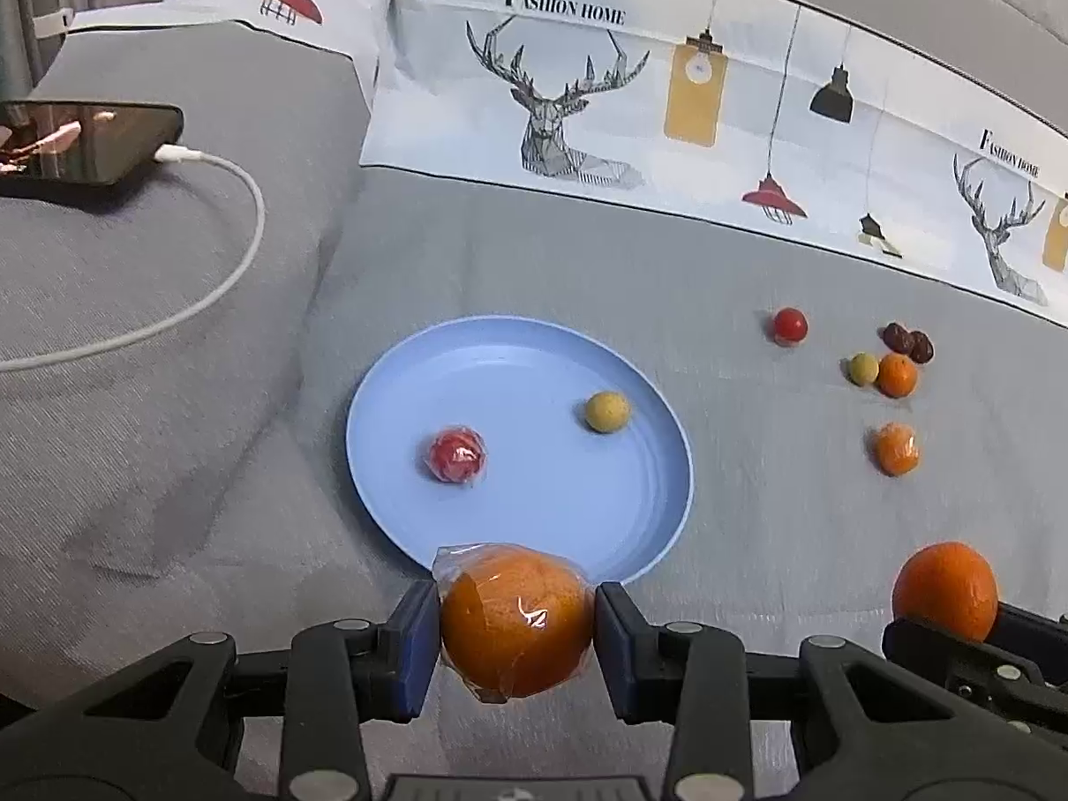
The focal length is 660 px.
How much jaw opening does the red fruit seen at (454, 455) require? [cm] 3.1 centimetres
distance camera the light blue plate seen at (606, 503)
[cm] 38.0 centimetres
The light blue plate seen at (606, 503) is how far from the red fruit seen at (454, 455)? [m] 0.095 metres
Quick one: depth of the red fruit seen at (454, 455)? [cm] 35.3 centimetres
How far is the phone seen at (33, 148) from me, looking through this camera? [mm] 232 millimetres
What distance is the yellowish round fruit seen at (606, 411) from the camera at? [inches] 15.8 inches
